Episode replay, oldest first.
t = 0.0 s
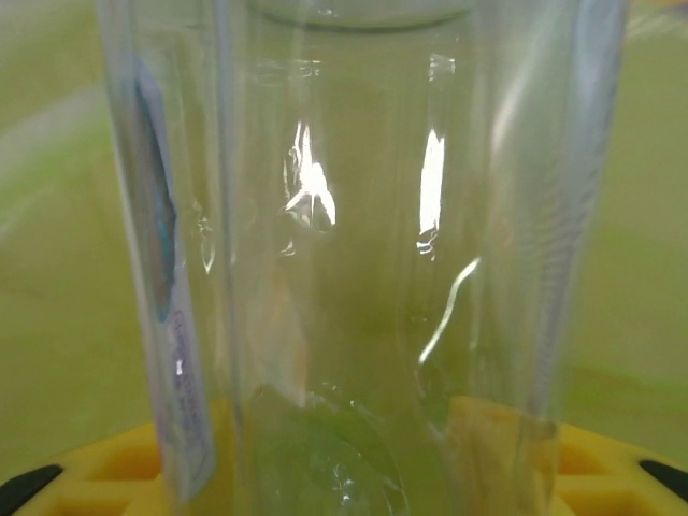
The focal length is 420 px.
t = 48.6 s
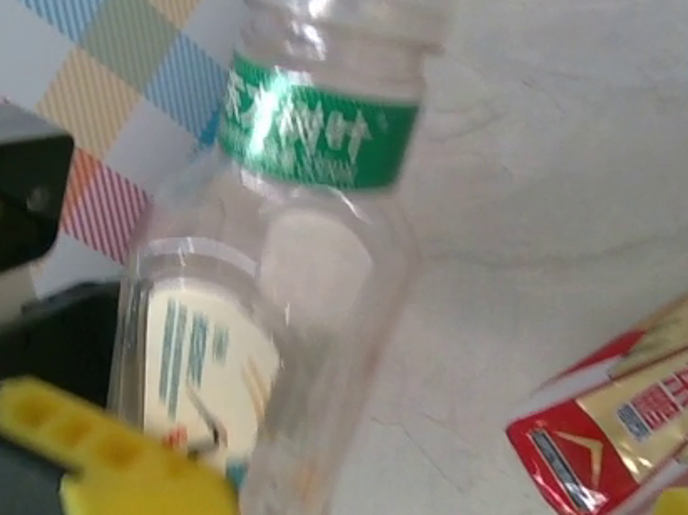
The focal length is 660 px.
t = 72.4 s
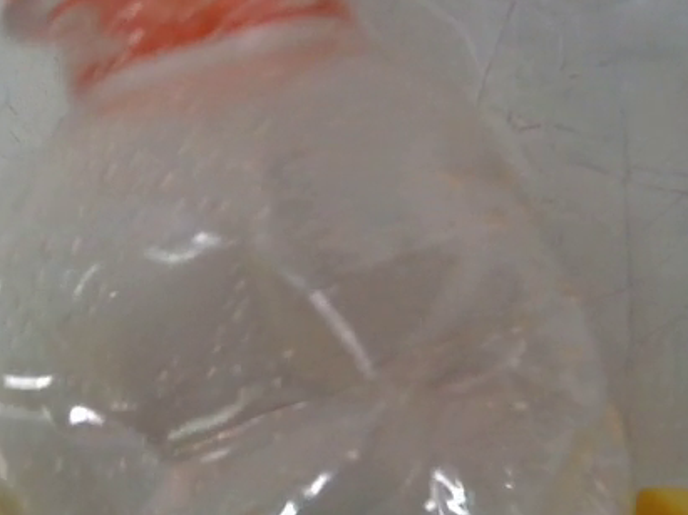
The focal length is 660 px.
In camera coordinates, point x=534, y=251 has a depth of 9.6 cm.
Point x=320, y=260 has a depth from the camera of 9.0 cm.
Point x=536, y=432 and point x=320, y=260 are 3.7 cm apart.
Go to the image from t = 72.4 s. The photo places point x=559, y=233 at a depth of 9.7 cm.
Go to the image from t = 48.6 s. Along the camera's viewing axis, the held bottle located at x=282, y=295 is 13.1 cm out.
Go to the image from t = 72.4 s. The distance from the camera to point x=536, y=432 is 8.9 cm.
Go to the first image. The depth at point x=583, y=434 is 7.0 cm.
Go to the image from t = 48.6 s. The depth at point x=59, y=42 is 65.0 cm.
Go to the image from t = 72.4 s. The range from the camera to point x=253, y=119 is 9.0 cm.
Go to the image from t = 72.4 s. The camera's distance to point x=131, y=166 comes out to 8.9 cm.
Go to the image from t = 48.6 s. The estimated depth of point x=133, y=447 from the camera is 15.1 cm.
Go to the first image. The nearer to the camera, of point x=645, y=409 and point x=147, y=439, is point x=147, y=439.
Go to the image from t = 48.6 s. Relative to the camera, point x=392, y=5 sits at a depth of 11.3 cm.
